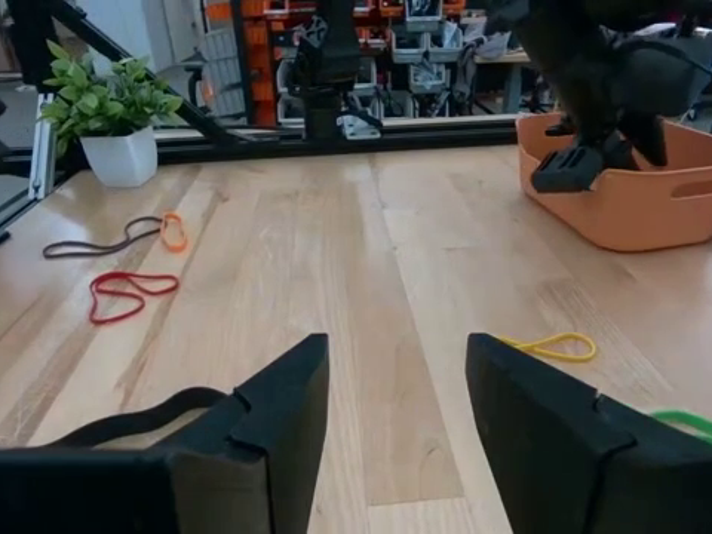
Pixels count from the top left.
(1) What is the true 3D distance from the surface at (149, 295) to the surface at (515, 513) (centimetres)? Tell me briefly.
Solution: Estimated: 36 centimeters.
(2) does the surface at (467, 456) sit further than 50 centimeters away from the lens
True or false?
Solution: False.
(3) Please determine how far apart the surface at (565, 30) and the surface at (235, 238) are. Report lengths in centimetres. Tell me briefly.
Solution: About 34 centimeters apart.
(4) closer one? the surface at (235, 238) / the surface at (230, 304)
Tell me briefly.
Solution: Looks like the surface at (230, 304).
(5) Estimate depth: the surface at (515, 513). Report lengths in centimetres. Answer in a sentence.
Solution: That's 8 centimeters.
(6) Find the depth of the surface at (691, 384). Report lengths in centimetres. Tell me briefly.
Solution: About 29 centimeters from the camera.
